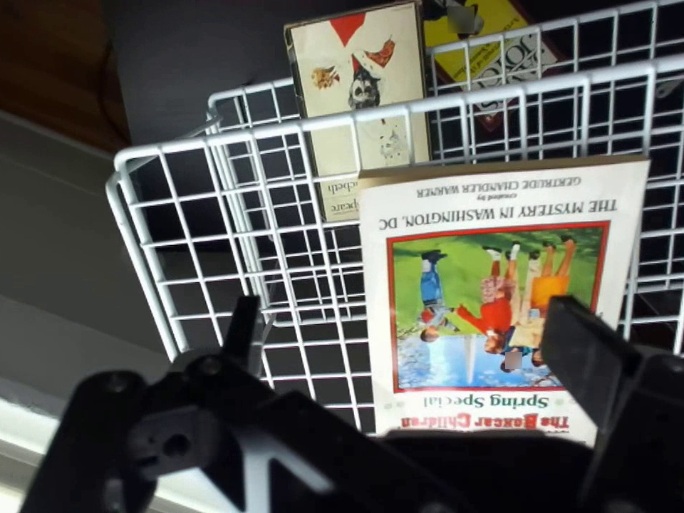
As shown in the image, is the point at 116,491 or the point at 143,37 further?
the point at 143,37

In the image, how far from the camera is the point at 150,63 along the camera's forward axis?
2.066 ft

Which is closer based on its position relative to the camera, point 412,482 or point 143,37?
point 412,482

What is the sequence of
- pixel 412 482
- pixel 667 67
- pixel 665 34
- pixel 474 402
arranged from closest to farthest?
pixel 412 482, pixel 667 67, pixel 474 402, pixel 665 34

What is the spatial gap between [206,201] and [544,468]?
2.161 ft

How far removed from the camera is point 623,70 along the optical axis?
9.68 inches

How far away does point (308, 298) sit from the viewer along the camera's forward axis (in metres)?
0.678

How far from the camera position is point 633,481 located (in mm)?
77

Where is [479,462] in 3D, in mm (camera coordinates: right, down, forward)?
(23, 35, 91)

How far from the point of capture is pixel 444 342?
0.995 feet

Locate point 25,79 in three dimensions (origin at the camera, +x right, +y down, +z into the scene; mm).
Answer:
(-690, -387, 1091)

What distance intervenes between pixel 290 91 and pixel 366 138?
22.3 cm

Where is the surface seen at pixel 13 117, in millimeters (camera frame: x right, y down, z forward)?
(-737, -312, 1123)

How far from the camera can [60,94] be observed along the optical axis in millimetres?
1102

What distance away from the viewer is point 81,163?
3.543 ft

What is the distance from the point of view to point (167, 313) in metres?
0.328

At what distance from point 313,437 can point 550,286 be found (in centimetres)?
22.8

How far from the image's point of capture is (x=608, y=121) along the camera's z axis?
61.8 centimetres

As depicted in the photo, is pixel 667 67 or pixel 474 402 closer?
pixel 667 67

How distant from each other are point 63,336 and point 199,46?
38.0cm

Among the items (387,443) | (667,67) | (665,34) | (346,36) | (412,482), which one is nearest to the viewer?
(412,482)

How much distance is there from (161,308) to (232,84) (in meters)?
0.404

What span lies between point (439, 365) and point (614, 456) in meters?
0.230
